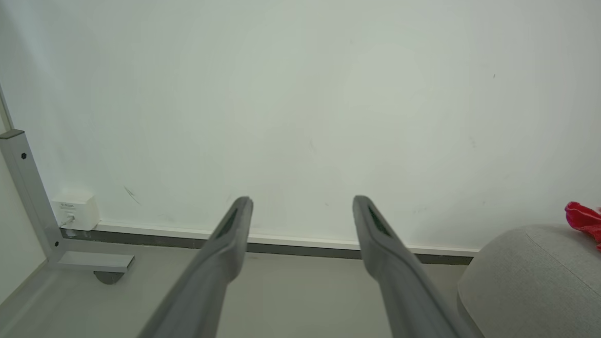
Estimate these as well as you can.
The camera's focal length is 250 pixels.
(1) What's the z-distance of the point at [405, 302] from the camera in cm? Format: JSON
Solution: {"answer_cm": 6.2}
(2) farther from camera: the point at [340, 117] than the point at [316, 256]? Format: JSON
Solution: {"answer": false}
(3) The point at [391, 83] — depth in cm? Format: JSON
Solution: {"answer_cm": 59.3}
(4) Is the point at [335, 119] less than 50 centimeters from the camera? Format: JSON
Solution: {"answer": false}
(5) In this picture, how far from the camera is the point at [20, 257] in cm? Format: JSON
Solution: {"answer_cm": 46.6}
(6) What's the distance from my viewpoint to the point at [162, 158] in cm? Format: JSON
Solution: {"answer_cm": 62.9}
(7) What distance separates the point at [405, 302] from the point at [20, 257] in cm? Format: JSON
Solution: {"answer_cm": 74.5}
